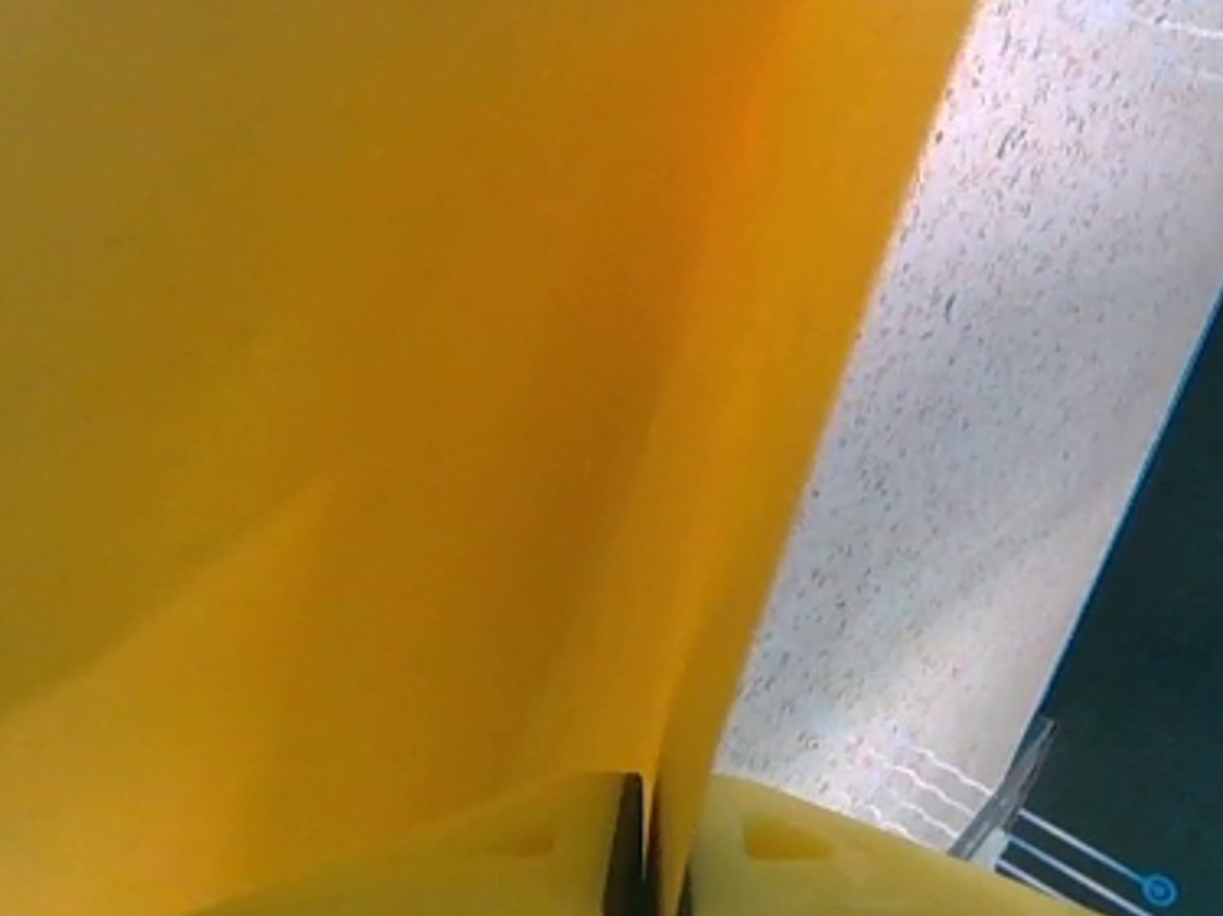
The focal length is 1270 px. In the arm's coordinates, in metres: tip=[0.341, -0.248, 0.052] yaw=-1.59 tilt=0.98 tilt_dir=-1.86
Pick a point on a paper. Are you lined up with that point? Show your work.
Paper: at (376, 184)
Where the gripper would land if lowered vertically: (267, 579)
Offset right in the image ≈ 0.019 m
Offset up in the image ≈ 0.031 m
Image right, in the arm's axes = (cos(yaw), sin(yaw)) = (cos(-1.59), sin(-1.59)) = (-0.019, -1.000)
Image up, in the arm's axes = (-sin(yaw), cos(yaw)) = (1.000, -0.019)
Move = offset right * image right + offset up * image up = 0.019 * (-0.019, -1.000) + 0.031 * (1.000, -0.019) = (0.031, -0.020) m
New position = tip + move = (0.341, -0.248) + (0.031, -0.020) = (0.372, -0.268) m
Distance to move = sqrt(0.031^2 + (-0.020)^2) = 0.037 m
Lined up (within 0.02 m)? 0.037 >= 0.02, so no
